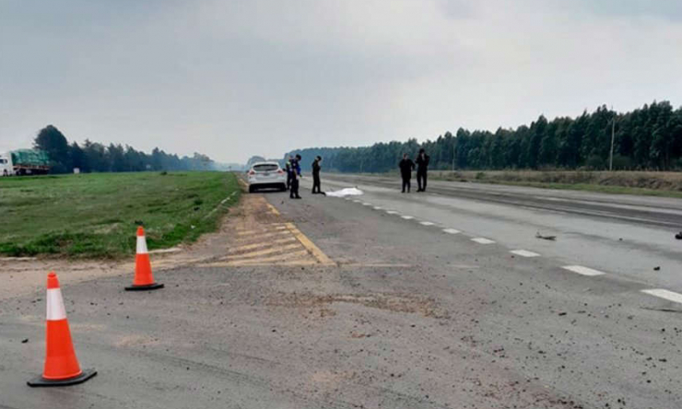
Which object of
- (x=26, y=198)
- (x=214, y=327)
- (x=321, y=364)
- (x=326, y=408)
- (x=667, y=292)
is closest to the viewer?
(x=326, y=408)

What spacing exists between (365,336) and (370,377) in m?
0.91

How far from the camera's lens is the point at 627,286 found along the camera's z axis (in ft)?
21.5

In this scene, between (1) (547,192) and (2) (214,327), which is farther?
(1) (547,192)

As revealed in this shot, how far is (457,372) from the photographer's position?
3.99 m

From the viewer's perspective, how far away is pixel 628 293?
6227 mm

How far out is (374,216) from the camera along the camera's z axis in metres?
15.9

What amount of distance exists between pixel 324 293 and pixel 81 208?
59.0 ft

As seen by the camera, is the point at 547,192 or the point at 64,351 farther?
the point at 547,192

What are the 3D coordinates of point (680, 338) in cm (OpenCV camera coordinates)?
(291, 115, 460)

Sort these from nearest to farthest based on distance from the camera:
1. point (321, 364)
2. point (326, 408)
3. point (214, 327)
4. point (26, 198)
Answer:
point (326, 408)
point (321, 364)
point (214, 327)
point (26, 198)

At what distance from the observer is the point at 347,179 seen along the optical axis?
62.0 m

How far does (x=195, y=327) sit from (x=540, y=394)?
10.5 feet

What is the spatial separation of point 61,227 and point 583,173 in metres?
39.8

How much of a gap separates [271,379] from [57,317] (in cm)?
175

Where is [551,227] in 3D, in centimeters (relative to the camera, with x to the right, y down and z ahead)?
(489, 55, 1247)

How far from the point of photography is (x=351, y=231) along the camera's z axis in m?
12.3

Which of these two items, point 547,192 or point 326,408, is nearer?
point 326,408

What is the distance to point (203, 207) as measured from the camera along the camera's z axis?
1823cm

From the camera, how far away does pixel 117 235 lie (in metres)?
11.0

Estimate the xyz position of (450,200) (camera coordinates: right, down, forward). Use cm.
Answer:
(446, -17, 2193)

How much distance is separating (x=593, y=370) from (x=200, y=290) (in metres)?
4.55

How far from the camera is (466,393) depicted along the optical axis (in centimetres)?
363
